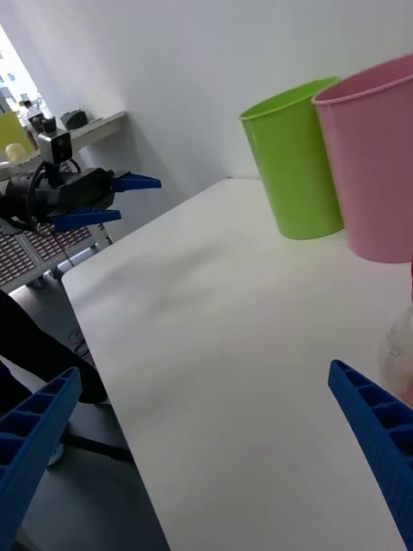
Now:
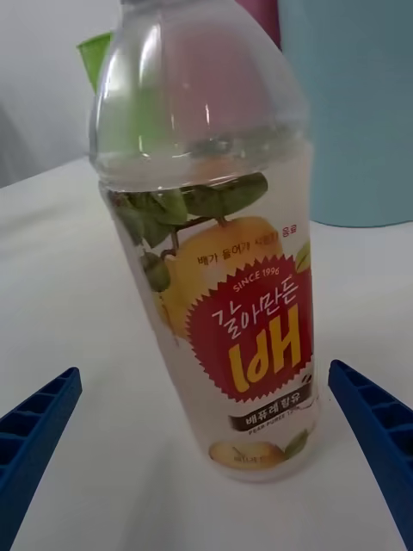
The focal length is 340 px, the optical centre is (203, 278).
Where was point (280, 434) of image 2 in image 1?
out of view
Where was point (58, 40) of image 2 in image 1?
[200, 82]
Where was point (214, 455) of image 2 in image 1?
out of view
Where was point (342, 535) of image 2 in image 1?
out of view
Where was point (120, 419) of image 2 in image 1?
[336, 483]
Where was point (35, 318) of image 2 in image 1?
[235, 371]
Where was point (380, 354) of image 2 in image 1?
out of view
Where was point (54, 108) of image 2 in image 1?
[193, 137]
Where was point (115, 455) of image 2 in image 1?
[340, 514]
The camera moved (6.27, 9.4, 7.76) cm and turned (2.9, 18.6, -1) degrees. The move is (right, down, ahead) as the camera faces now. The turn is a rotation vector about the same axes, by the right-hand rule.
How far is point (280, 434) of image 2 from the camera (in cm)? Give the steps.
Match in image 1: out of view, so can't triangulate
Depth by eye ≈ 13.8 cm
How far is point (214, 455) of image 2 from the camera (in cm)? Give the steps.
Match in image 1: out of view, so can't triangulate
Depth by eye ≈ 15.2 cm
